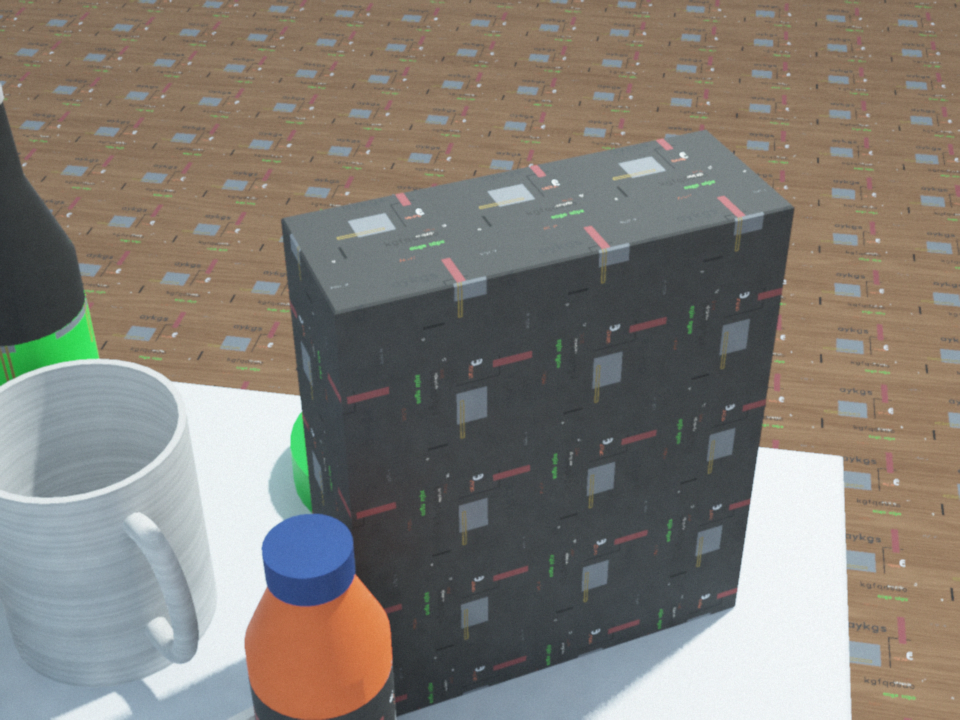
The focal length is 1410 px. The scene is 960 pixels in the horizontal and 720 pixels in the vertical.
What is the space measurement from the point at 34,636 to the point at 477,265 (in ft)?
0.853

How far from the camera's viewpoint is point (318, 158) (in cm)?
268.2

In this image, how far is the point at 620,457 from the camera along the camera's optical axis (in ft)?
1.783

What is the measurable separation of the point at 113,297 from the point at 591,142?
0.970 m

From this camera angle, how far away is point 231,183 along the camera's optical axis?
2.608m

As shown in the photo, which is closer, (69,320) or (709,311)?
(709,311)

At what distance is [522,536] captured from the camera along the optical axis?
1.797 feet

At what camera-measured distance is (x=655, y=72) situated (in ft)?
9.736

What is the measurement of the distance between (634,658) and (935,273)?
1900 mm

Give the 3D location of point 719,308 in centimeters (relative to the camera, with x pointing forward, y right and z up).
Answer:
(51.8, 8.8, 1.9)

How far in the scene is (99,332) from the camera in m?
2.235

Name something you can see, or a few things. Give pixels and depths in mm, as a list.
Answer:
- mug (102,538): 547 mm
- box (540,400): 510 mm

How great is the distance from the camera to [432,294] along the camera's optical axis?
463mm

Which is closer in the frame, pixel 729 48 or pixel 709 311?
pixel 709 311

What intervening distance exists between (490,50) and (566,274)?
2658mm

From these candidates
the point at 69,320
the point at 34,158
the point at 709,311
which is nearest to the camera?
the point at 709,311

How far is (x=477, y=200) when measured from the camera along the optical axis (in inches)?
19.99

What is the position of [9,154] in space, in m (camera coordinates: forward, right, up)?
(0.569, -0.190, 0.083)
